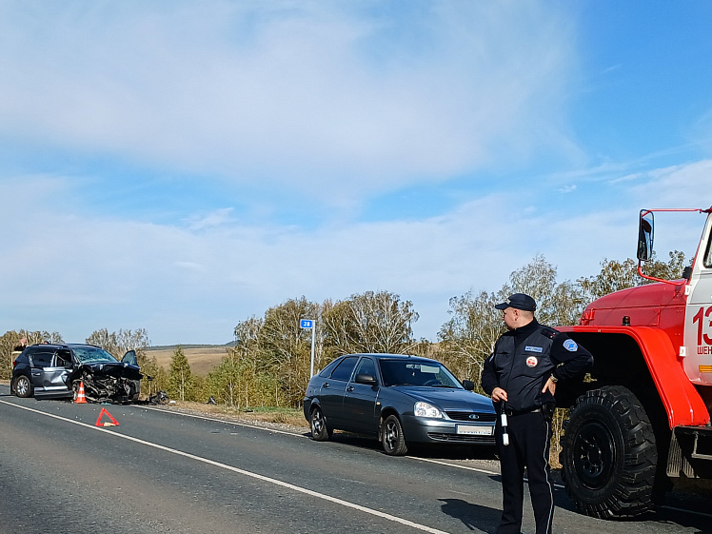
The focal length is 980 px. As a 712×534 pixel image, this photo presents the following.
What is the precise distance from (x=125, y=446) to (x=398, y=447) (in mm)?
4485

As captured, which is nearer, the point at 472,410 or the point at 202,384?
the point at 472,410

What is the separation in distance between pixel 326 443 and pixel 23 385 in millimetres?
17900

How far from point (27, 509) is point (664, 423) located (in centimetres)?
627

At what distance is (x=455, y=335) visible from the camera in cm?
2774

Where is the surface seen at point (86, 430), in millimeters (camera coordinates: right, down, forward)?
(-5304, 3226, 18842)

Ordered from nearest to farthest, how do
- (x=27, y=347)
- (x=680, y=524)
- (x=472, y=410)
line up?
(x=680, y=524)
(x=472, y=410)
(x=27, y=347)

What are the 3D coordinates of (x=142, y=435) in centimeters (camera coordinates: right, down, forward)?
(-400, 316, 1797)

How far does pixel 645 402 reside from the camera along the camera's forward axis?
9434 millimetres

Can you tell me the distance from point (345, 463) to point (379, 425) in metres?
1.90

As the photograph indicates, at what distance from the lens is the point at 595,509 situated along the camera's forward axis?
921 centimetres

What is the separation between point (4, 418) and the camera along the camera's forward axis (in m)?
22.0

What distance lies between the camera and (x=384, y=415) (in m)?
15.6

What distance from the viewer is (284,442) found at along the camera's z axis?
17441 millimetres

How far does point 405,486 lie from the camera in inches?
448

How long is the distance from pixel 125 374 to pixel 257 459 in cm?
1661

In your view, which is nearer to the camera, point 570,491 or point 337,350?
point 570,491

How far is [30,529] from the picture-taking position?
27.8 ft

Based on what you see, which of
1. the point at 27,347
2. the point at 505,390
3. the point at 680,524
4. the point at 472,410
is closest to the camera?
the point at 505,390

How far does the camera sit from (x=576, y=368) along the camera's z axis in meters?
7.76

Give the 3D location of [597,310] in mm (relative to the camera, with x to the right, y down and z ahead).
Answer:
(2459, 463, 10017)

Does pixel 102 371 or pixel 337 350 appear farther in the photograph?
pixel 337 350

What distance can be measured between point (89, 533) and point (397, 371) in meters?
8.62
